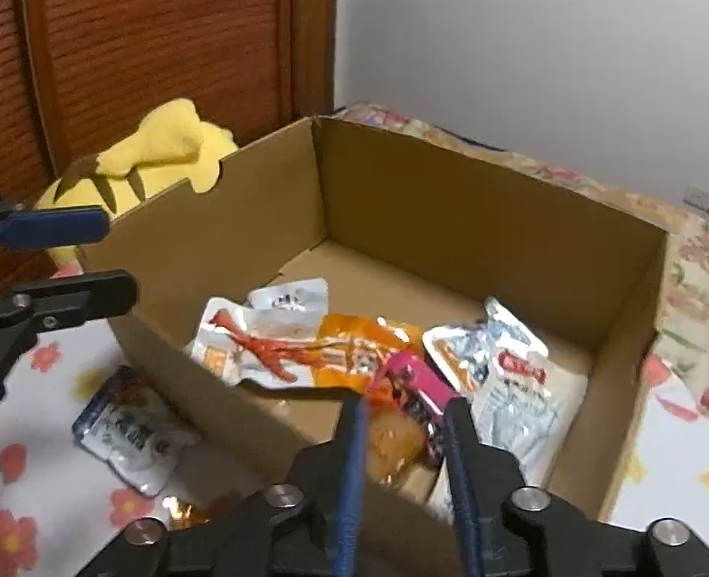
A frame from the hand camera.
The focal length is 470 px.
### Please report the distance between the lens and the pink pack at (416, 381). Answer in a sentence.
It's 28.9 cm away.

### Estimate how far from the lens pixel (219, 117) is. Tell me briefly.
108.4 cm from the camera.

### Quick one: pixel (458, 346) or pixel (454, 84), which is farther out from the camera? Answer in a sentence.
Pixel (454, 84) lies farther out.

### In the actual world, the pink pack at (416, 381) is how far from pixel (504, 67)? Tell me briefly.
Roughly 186.2 cm.

### Where along the depth axis is pixel (644, 314), counting from the camera? Tell me briefly.
22.1 cm.

### Does pixel (267, 466) or pixel (409, 333) sit farther from the camera? Tell me briefly.
Farther: pixel (409, 333)

### distance camera pixel (504, 67)
Answer in a sentence.
It's 174.7 cm away.

